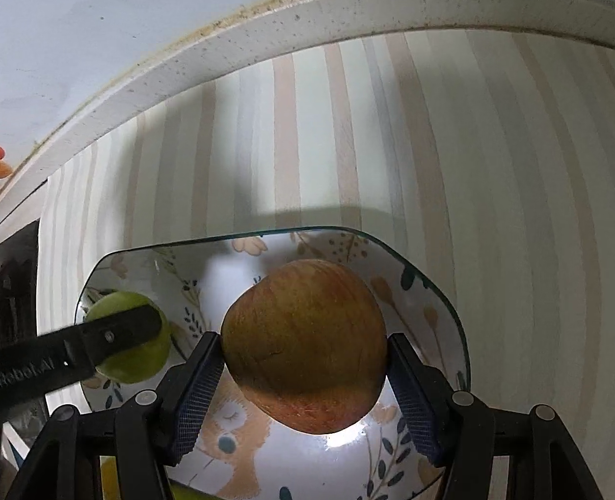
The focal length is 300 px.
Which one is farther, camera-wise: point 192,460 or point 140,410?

point 192,460

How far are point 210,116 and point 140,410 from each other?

20.5 cm

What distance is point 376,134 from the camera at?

16.3 cm

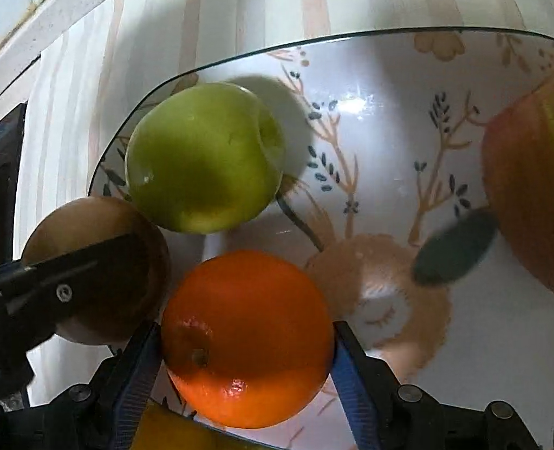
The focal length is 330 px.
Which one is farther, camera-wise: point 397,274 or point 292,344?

point 397,274

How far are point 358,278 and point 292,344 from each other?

4.8 cm

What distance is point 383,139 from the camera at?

12.4 cm

